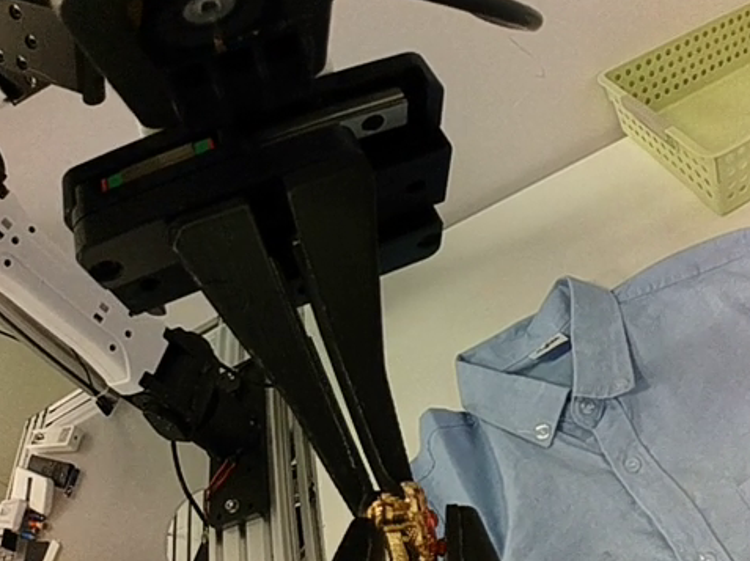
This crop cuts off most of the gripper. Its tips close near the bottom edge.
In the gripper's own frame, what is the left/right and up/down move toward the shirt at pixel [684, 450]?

Right by 19.4cm, down by 17.5cm

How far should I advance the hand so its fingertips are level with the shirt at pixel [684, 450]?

17.4cm

